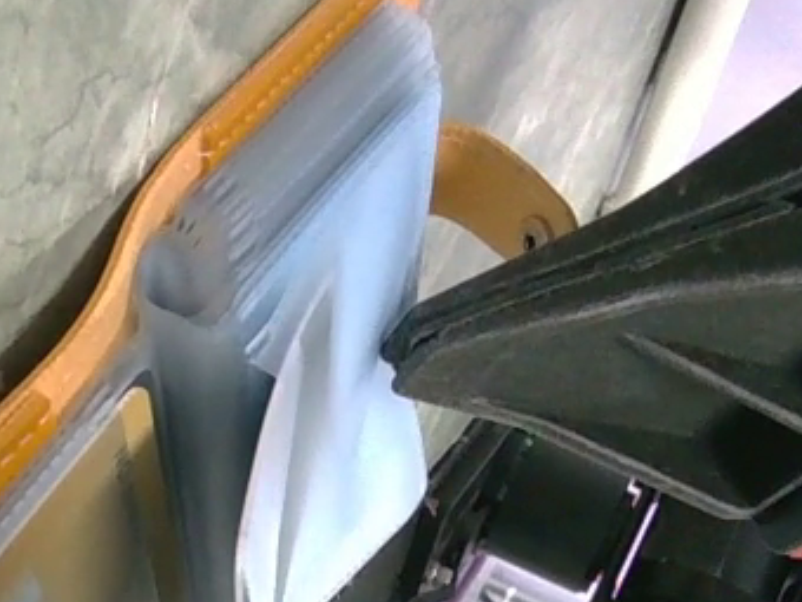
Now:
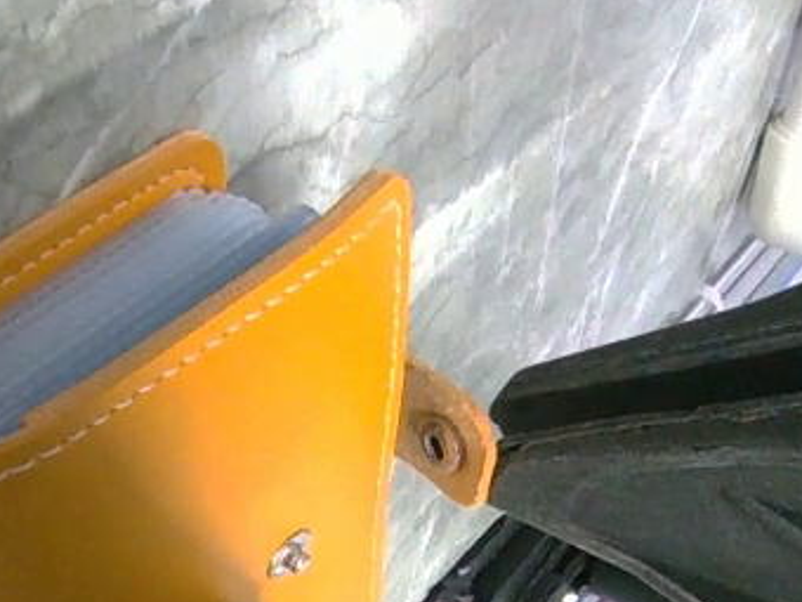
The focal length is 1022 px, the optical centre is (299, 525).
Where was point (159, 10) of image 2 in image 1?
out of view
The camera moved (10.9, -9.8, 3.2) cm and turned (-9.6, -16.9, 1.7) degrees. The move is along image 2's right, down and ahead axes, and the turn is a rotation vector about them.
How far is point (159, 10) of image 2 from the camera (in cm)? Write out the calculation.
Same point in image 1: out of view, so can't triangulate
Estimated depth ≈ 12.0 cm
